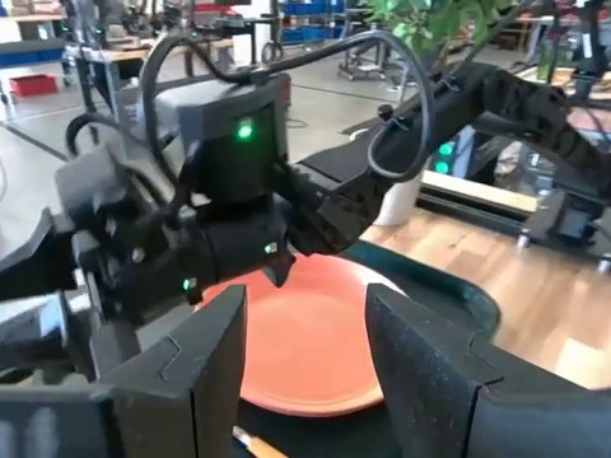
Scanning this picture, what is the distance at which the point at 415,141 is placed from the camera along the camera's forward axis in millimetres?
341

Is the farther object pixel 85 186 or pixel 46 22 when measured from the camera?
pixel 46 22

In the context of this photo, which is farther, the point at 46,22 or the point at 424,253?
the point at 46,22

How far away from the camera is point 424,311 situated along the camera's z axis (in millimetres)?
90

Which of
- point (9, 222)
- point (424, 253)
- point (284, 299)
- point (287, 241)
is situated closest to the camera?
point (287, 241)

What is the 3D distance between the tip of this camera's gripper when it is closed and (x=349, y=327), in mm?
396

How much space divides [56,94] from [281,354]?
6.327 m

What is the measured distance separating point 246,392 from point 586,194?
1.768ft

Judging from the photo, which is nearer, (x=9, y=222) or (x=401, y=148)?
(x=401, y=148)

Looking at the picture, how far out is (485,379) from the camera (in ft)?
0.205

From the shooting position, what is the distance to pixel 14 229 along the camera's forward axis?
2.459 metres

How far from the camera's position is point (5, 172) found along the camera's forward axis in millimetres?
3255

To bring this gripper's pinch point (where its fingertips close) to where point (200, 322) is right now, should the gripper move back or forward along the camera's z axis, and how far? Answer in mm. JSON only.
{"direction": "back", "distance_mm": 30}

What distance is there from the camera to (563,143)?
47.4 cm

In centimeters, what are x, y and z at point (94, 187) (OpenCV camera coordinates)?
(-11.2, -2.2, 21.1)

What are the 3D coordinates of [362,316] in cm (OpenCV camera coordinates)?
(6.8, 10.6, 50.9)

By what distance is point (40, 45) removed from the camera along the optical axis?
494.8 centimetres

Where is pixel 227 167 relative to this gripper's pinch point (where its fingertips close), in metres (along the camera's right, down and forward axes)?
(-0.049, -0.057, 0.135)

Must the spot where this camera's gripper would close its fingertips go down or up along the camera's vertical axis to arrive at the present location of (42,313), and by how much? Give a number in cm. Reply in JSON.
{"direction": "down", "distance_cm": 2.8}

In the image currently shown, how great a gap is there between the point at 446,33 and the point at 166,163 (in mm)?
461

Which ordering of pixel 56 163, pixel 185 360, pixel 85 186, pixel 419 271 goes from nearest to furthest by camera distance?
pixel 185 360, pixel 85 186, pixel 419 271, pixel 56 163

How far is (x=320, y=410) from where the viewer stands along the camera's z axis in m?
0.363

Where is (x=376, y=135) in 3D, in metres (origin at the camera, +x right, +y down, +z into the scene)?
(0.057, -0.076, 0.341)

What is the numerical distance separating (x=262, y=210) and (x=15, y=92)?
6.359m

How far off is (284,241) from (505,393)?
0.782 feet

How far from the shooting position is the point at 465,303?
539 millimetres

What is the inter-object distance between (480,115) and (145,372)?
0.386 metres
